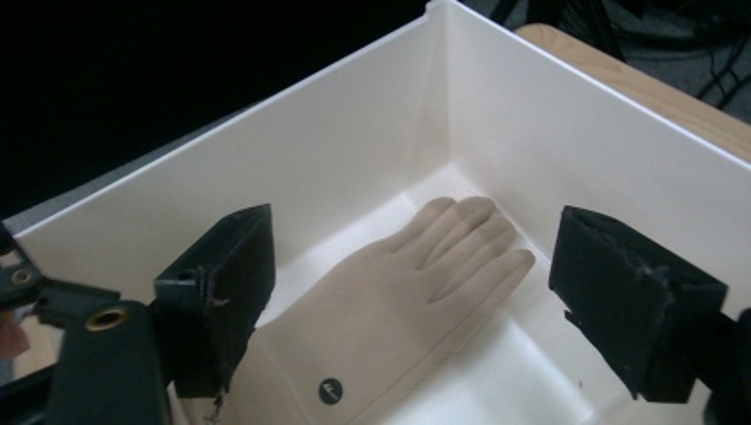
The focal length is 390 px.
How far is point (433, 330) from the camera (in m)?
0.227
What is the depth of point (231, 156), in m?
0.216
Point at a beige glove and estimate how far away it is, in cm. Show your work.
Pixel: (390, 314)
Edges: (328, 275), (417, 383)
Apparent size = sqrt((417 - 328)**2 + (383 - 275)**2) = 140 px
Actual size ~ 8.3 cm
Distance from the camera = focal length * actual size / apparent size = 390 * 8.3 / 140 = 23.1 cm
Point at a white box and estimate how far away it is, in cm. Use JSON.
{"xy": [449, 112], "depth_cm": 29.0}
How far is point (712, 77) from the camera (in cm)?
114.0
